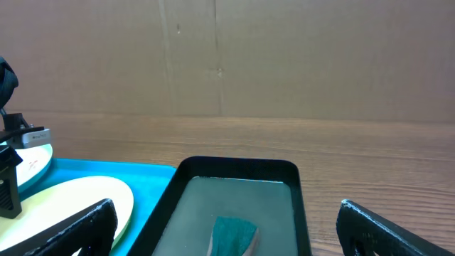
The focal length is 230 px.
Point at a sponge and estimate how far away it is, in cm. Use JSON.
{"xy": [233, 233], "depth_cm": 26.4}
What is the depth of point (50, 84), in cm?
73.0
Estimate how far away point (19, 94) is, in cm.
77.4
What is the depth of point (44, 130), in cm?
35.3
